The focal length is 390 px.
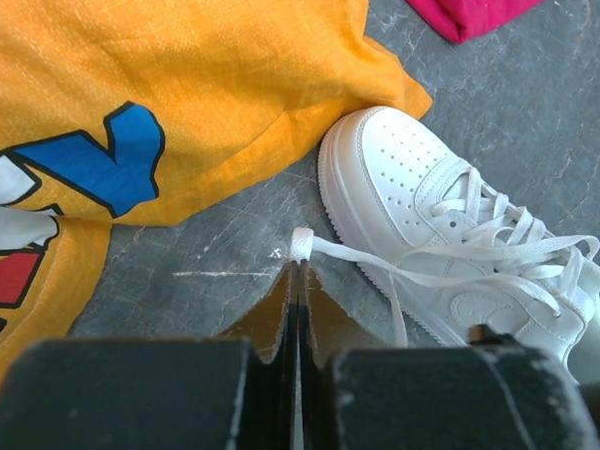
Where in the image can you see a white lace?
(302,243)

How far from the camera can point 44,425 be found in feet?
0.10

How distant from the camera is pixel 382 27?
349 mm

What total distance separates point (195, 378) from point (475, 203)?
25.5 cm

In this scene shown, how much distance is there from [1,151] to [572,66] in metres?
0.54

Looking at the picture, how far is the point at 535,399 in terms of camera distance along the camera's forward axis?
0.101 ft

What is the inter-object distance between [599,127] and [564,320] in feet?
1.10

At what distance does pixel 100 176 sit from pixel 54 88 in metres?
0.04

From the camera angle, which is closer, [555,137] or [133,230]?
[133,230]

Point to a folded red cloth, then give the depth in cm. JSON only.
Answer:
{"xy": [467, 2], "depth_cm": 35.8}

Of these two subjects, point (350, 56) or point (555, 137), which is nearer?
point (350, 56)

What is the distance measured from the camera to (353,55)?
25.1 cm

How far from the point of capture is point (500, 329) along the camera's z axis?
0.813 feet

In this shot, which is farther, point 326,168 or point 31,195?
point 326,168

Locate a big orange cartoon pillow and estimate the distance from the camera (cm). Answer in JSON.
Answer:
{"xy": [179, 82], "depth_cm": 17.8}

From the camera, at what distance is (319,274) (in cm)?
29.2

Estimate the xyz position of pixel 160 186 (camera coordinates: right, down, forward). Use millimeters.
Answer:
(-71, -19, 198)

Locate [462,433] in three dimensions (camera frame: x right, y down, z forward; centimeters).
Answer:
(1.2, 1.6, 2.9)

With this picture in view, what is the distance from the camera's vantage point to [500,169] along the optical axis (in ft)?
1.23

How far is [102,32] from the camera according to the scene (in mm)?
143
